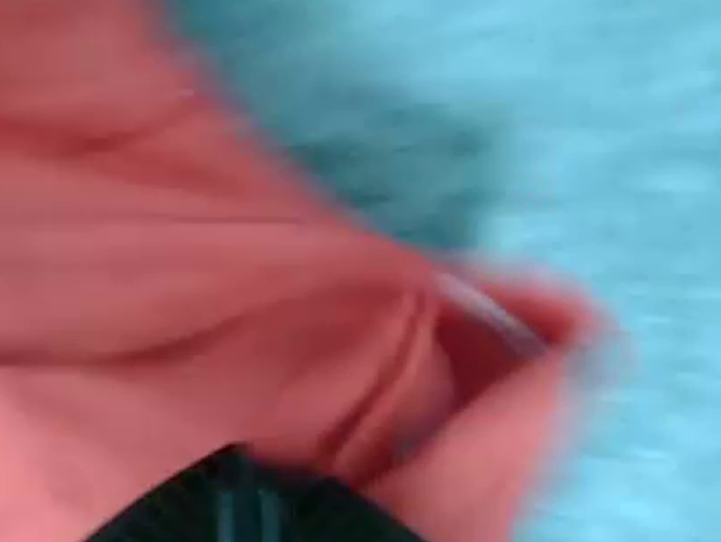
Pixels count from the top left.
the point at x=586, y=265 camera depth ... 0.148 m
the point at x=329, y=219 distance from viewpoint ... 0.137 m
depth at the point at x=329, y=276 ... 0.138 m
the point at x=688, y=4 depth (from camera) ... 0.136 m
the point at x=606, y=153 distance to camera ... 0.143 m
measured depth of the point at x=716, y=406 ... 0.156 m
